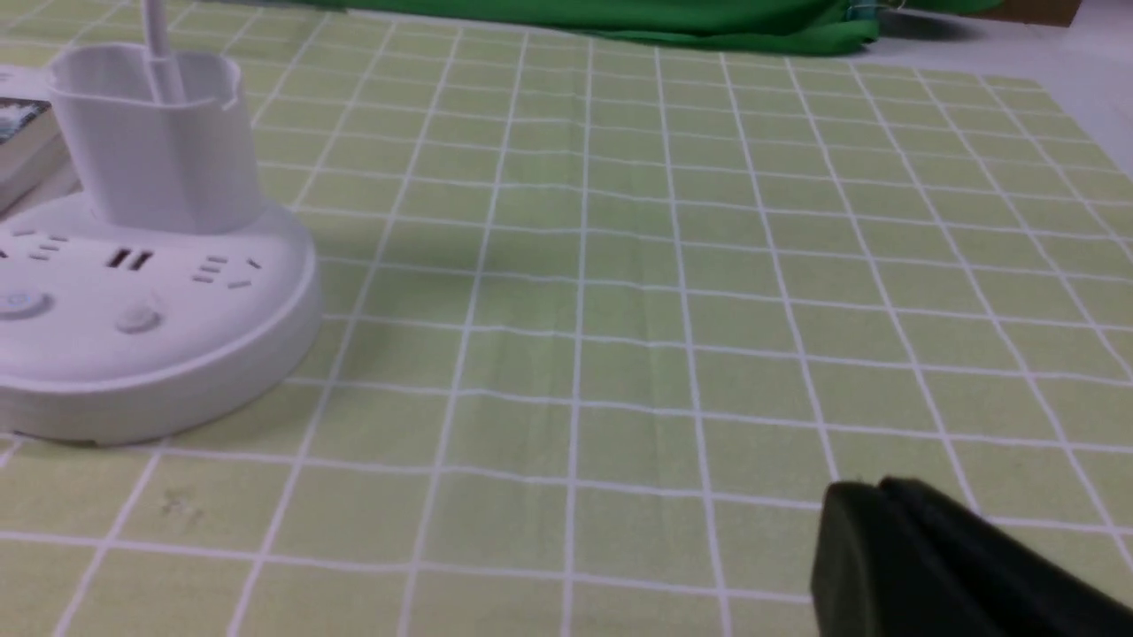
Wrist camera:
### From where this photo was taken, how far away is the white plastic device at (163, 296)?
Approximately 29.4 cm.

